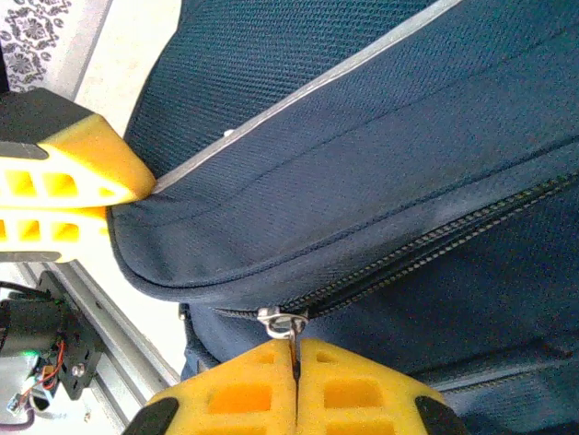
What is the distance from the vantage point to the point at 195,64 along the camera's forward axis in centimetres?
14.7

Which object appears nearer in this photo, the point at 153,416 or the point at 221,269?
the point at 153,416

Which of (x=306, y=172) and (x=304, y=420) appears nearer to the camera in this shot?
(x=304, y=420)

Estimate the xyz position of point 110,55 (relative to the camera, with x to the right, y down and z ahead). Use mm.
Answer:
(-272, -245, 548)

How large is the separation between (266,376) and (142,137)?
0.12 m

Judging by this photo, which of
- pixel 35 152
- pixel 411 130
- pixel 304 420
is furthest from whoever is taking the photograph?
pixel 35 152

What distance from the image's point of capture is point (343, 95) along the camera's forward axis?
9.9cm

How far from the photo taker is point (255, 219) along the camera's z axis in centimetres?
11.0

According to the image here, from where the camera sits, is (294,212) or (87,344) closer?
(294,212)

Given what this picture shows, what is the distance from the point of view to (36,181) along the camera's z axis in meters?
0.13

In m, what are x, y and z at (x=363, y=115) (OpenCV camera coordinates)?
(0.020, -0.027, 0.097)

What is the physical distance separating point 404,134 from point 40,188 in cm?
12.4

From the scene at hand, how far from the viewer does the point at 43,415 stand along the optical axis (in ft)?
1.39

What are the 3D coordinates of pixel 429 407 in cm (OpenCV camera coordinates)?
(2.3, 3.2, 6.0)

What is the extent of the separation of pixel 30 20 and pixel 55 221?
62.7cm

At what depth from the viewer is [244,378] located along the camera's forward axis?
0.07m

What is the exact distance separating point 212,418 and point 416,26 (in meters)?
0.10

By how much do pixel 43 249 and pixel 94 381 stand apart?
0.31 meters

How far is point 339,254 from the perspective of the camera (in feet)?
0.29

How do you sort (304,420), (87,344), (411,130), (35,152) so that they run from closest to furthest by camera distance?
(304,420), (411,130), (35,152), (87,344)

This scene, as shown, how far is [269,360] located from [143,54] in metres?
0.51

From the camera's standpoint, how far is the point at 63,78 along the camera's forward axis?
62.9cm

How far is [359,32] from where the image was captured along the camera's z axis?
0.354ft
